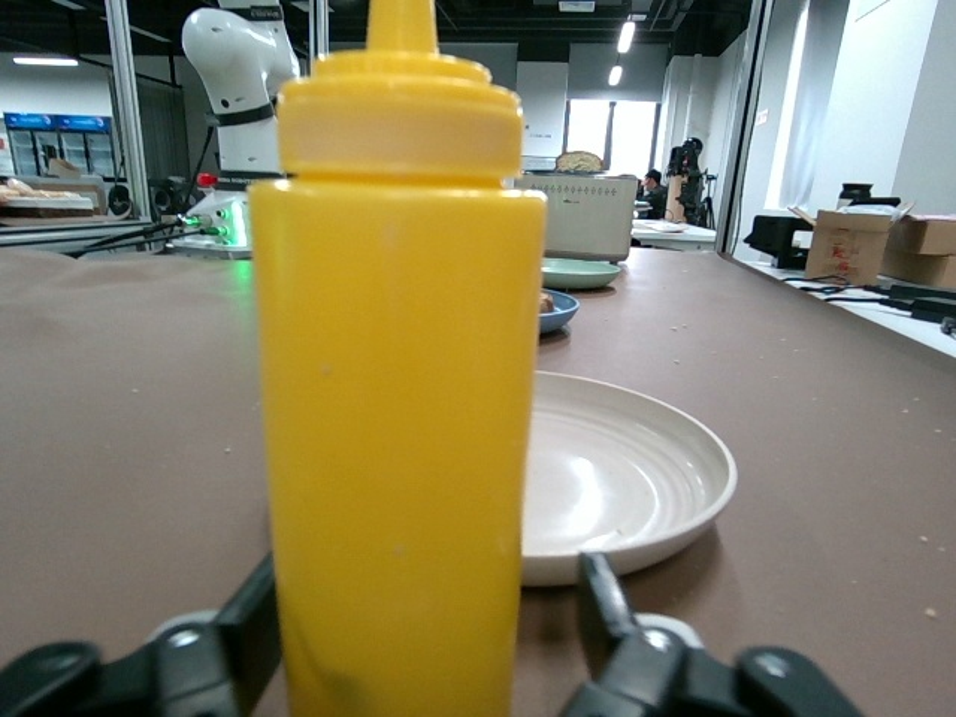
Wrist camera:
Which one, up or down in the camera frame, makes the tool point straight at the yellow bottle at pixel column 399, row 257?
Up
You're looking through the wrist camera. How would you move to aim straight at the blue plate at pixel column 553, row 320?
8.3 cm to the right, 5.3 cm up
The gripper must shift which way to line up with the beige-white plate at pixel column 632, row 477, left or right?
Right
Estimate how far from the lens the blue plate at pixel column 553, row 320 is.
55.6 cm
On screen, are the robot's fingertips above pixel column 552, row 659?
Yes
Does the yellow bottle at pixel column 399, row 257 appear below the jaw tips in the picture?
No
